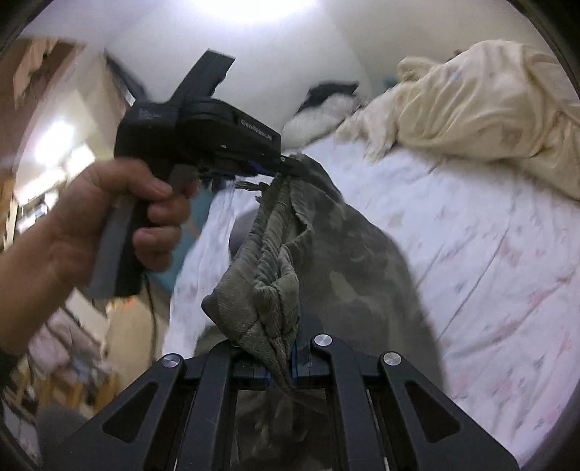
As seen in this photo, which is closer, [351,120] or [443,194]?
[443,194]

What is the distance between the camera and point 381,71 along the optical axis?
1.167 meters

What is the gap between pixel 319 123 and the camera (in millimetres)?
1366

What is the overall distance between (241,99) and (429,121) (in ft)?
4.685

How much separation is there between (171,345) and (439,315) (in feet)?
1.887

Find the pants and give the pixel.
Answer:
(276,254)

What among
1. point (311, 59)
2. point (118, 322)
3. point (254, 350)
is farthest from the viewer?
point (118, 322)

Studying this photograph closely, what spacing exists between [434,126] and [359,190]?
0.304m

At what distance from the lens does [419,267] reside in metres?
0.337

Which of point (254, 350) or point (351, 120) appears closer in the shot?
point (254, 350)

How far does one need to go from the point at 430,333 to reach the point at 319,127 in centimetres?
144.3

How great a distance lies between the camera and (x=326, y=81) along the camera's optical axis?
1392 millimetres

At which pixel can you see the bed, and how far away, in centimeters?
(471,236), 30.2 centimeters

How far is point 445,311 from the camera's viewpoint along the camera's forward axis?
0.252 meters

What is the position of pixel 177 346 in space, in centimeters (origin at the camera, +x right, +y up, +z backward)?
(-25.4, -25.2, -46.3)

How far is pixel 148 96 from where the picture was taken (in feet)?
3.983

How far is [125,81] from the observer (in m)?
0.988

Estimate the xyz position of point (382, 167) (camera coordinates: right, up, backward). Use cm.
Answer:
(33.6, 25.3, -66.7)

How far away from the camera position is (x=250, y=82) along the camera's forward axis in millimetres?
1371
